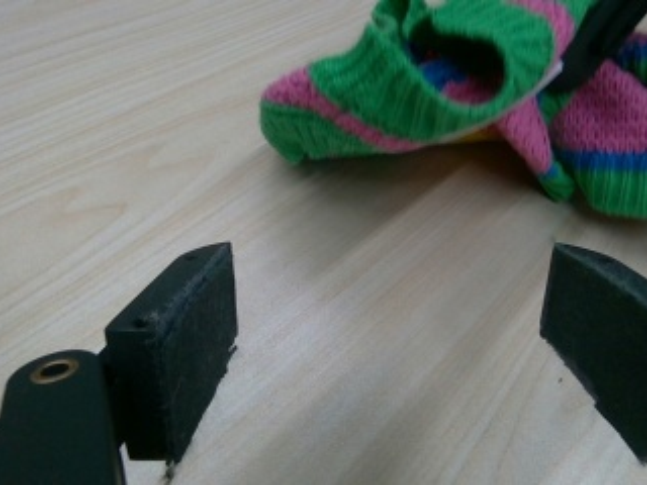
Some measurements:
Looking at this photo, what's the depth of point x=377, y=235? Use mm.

175 mm

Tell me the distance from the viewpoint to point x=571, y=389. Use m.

0.138 m

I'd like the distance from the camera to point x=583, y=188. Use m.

0.178 m

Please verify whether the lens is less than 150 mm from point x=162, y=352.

Yes

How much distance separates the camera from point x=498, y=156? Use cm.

20.4 cm

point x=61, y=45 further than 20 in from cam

No

